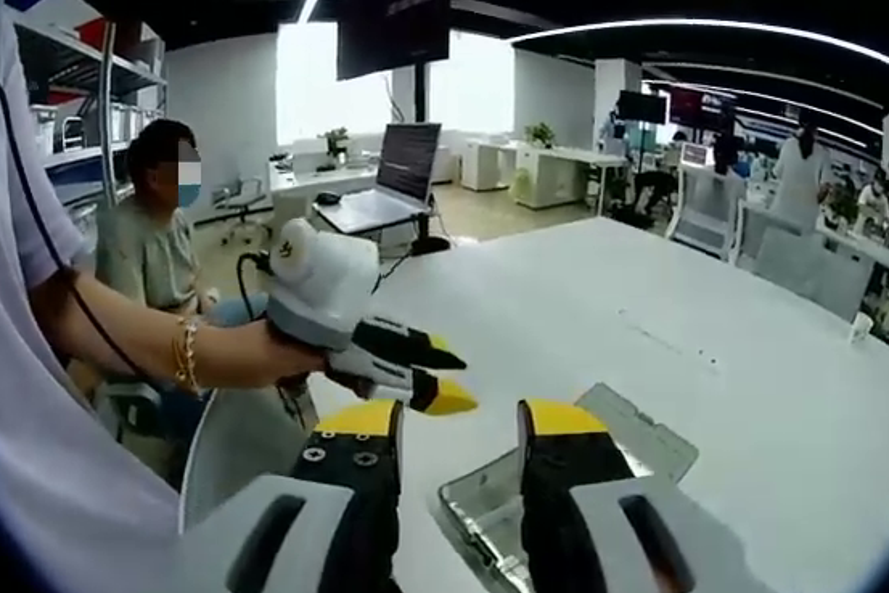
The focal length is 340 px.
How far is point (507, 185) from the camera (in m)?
5.118
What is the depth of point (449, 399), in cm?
24.6
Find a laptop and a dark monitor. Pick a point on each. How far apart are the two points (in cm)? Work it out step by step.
Laptop: at (399, 196), depth ≈ 105.8 cm
Dark monitor: at (410, 143), depth ≈ 100.7 cm
Gap across the image ≈ 16.4 cm
Depth gap = 105.8 - 100.7 = 5.1 cm
Total distance = sqrt(gap across the image^2 + depth gap^2) = sqrt(16.4^2 + 5.1^2) = 17.2 cm
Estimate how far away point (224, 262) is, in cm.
273.8
